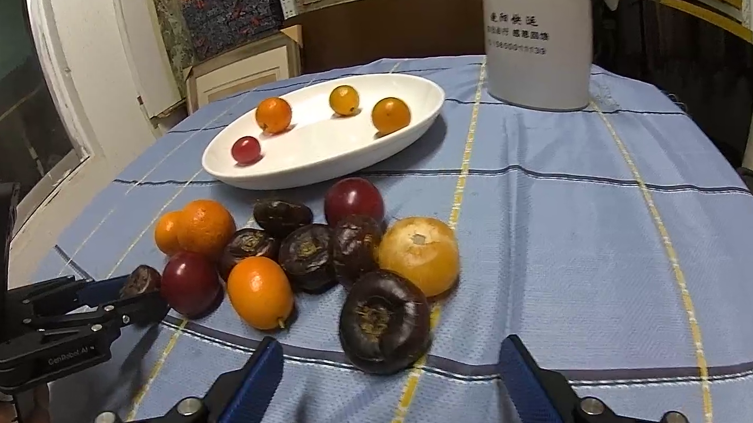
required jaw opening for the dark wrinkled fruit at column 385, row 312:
4.0 cm
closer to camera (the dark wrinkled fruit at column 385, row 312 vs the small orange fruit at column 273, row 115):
The dark wrinkled fruit
